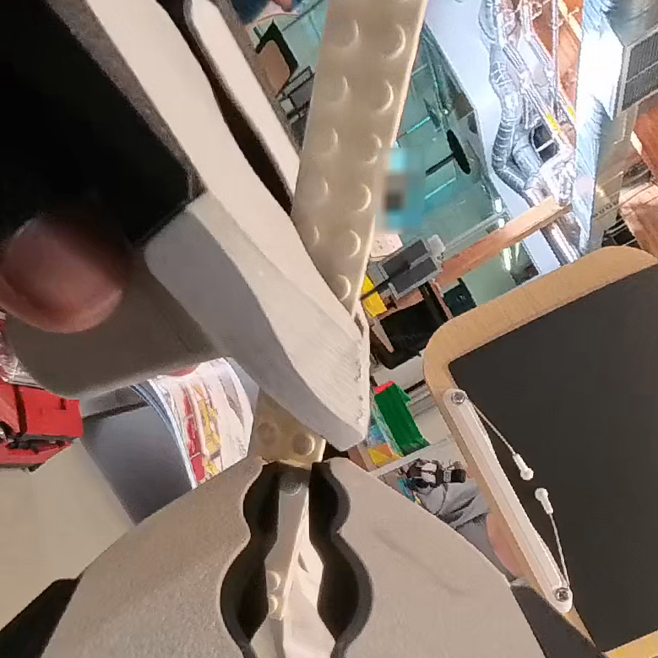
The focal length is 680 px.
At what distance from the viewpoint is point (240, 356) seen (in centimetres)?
12.0

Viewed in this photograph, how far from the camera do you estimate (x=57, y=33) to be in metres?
0.10

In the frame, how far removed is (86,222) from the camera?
4.59 inches

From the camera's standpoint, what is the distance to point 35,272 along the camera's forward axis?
0.11 meters

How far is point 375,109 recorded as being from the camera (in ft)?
0.43
